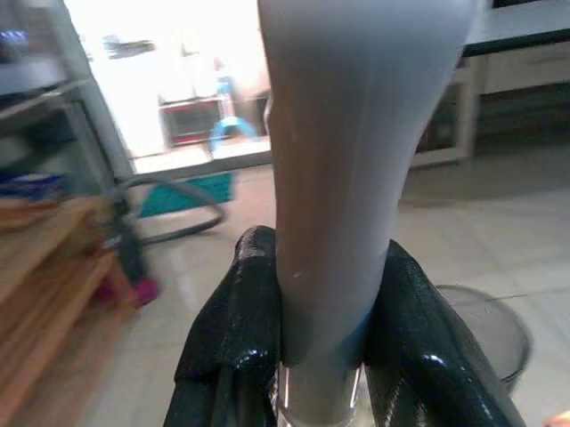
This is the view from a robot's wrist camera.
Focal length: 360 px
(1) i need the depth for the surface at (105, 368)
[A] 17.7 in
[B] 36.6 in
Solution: B
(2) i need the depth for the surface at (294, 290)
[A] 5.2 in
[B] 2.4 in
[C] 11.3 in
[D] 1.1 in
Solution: B
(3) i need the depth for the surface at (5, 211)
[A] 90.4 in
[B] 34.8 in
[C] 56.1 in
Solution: B
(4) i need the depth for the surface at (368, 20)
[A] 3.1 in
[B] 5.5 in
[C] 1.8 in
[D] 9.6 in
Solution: C
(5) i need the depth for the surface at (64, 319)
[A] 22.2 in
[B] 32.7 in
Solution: B
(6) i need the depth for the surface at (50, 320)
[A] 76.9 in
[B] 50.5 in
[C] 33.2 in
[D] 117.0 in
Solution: C
